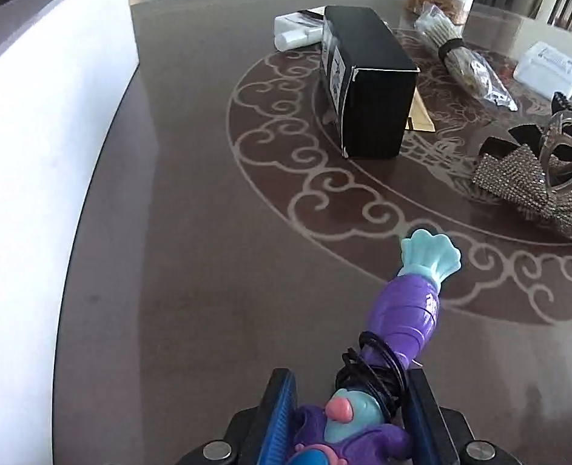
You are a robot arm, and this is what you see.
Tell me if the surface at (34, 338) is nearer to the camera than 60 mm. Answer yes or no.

no

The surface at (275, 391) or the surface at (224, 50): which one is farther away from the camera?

the surface at (224, 50)

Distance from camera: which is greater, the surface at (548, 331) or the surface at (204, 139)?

the surface at (204, 139)

